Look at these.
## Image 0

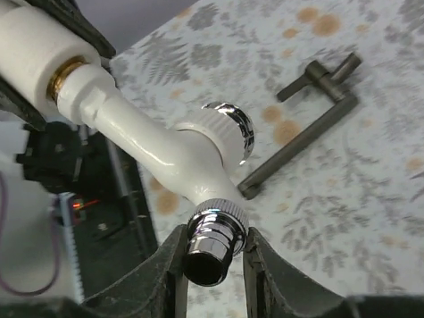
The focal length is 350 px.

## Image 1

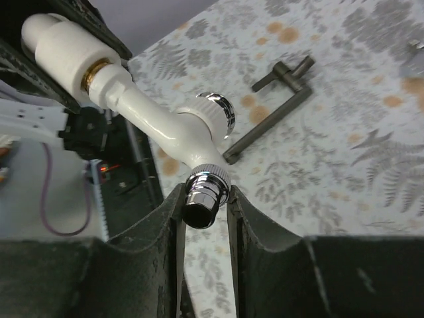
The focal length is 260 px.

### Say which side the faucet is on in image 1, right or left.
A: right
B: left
B

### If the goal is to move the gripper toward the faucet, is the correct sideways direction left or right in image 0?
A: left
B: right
A

